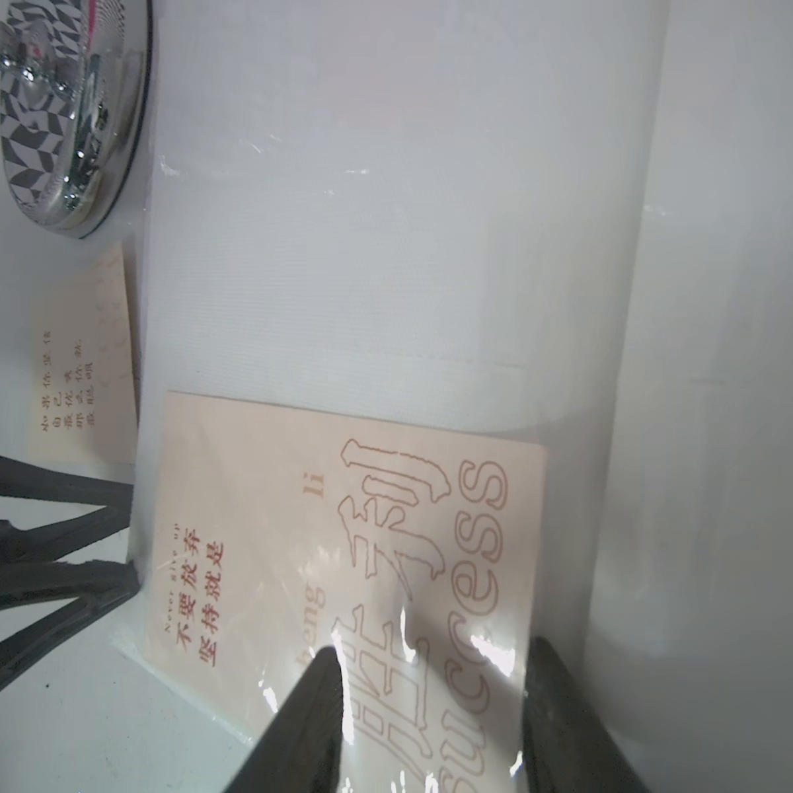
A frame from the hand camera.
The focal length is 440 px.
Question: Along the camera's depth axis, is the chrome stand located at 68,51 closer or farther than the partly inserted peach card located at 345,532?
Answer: farther

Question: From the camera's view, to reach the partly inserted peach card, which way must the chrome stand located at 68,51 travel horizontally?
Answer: right

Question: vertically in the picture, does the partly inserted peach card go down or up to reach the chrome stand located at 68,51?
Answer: up

